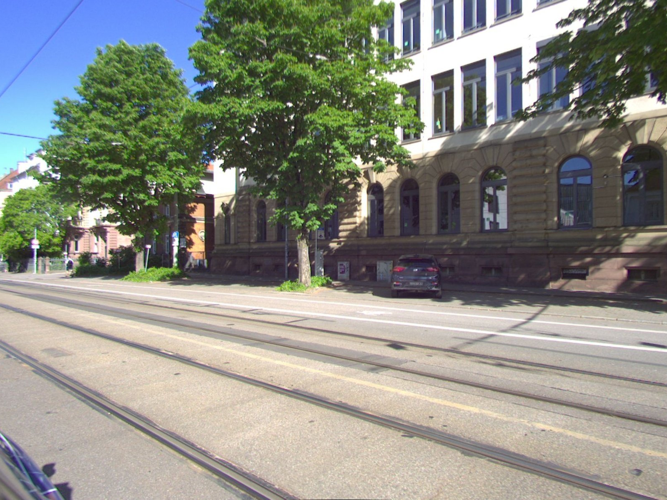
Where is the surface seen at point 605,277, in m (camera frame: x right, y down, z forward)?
(10.31, 1.01, 15.50)

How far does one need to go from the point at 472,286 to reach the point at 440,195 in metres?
5.25

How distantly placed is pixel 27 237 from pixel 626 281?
2064 inches

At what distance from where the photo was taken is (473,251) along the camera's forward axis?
18.9 metres

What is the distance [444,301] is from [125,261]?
31.0 meters

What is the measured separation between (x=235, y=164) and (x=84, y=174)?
1186 centimetres

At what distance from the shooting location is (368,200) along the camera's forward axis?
78.1 ft

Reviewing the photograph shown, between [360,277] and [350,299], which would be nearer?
[350,299]

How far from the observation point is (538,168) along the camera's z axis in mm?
17163

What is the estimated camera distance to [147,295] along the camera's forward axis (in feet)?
55.1

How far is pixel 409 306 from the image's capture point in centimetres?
1277

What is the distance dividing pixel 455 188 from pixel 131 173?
18093 mm

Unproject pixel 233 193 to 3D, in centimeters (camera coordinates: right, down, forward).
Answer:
(-789, -434, 3303)

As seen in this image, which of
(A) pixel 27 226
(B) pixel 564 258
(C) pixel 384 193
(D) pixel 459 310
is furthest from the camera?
(A) pixel 27 226

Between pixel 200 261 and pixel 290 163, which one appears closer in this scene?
pixel 290 163

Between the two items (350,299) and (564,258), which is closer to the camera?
(350,299)

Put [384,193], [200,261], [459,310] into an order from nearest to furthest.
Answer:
[459,310] < [384,193] < [200,261]

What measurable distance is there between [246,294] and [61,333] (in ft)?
30.4

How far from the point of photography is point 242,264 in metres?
30.4

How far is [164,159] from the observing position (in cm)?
2867

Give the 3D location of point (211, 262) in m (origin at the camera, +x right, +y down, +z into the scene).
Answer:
(-11.84, 1.18, 40.89)

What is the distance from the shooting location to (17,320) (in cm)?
1011

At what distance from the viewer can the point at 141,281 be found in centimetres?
2741
